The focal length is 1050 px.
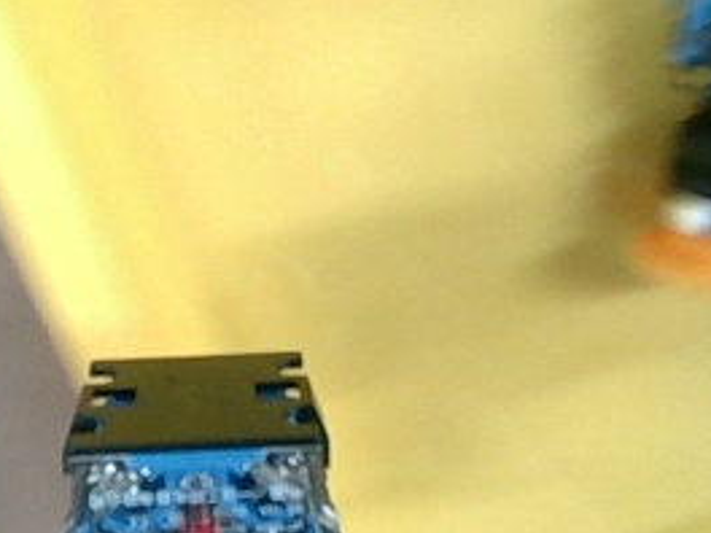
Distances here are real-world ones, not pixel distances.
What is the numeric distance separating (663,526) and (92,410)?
0.598 feet

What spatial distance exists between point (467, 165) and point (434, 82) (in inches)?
0.81

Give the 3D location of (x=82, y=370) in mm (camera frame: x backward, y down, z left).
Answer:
(-203, 20, 54)

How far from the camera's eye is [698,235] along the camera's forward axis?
22.1 centimetres

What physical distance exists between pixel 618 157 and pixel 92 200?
117 millimetres

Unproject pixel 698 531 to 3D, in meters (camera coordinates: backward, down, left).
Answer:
(-0.283, 0.070, -0.090)

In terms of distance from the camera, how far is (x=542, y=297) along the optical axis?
0.249 m

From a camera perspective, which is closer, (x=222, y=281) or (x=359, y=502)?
(x=222, y=281)

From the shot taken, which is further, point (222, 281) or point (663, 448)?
point (663, 448)

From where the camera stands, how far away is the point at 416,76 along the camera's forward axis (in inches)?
8.83

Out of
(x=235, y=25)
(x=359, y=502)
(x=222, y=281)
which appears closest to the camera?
(x=235, y=25)

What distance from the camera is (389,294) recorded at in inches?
9.55

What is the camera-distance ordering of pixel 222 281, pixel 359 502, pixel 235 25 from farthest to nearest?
pixel 359 502, pixel 222 281, pixel 235 25

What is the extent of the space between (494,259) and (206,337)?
68mm

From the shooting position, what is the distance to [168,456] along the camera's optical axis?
14.2 cm

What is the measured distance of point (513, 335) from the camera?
0.251 meters

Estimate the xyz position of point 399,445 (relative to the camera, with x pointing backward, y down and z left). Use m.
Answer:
(-0.259, 0.044, -0.010)

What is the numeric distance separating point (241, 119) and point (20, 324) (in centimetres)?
7.0

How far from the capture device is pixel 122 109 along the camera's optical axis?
0.215 meters

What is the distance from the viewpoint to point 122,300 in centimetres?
20.1

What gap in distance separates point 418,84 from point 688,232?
0.064 meters

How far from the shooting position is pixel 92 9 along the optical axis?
20.7 cm
